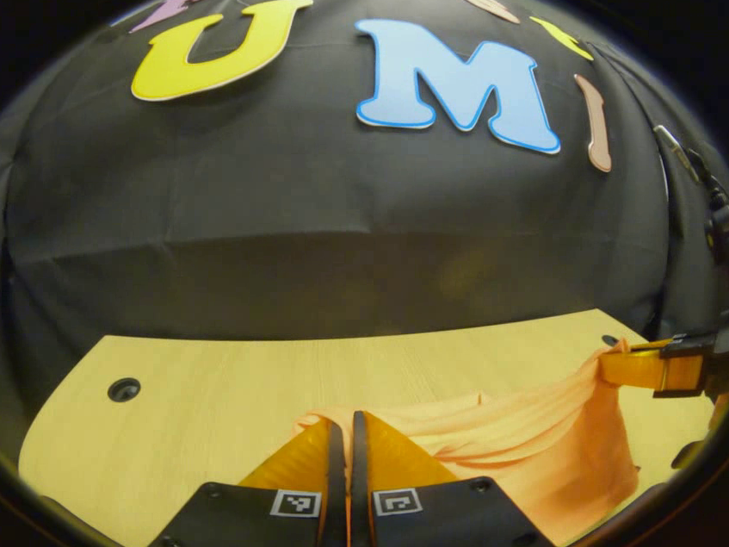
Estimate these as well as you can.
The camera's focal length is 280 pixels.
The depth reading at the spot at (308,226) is 38.0 cm.
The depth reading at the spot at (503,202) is 40.7 cm.
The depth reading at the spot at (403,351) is 40.1 cm.
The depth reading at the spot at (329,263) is 40.1 cm.
